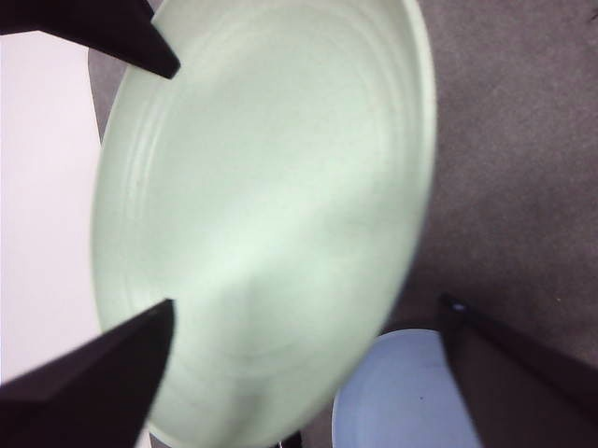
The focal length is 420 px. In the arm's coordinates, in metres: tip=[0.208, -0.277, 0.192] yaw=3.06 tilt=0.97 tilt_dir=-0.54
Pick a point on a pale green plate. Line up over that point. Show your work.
Pale green plate: at (264, 176)
Spot straight below the gripper: (330, 306)
Error right in the image: about -0.043 m
Error up in the image: about 0.048 m
Image right, in the arm's axes = (cos(yaw), sin(yaw)) = (cos(3.06), sin(3.06)) = (-0.997, 0.082)
Image up, in the arm's axes = (-sin(yaw), cos(yaw)) = (-0.082, -0.997)
Move = error right * image right + error up * image up = -0.043 * (-0.997, 0.082) + 0.048 * (-0.082, -0.997) = (0.039, -0.051) m
Goal = tip + move = (0.208, -0.277) + (0.039, -0.051) = (0.247, -0.328) m
Distance to move = sqrt(0.039^2 + (-0.051)^2) = 0.064 m
Lined up before moving (within 0.02 m)? 0.064 >= 0.02, so no
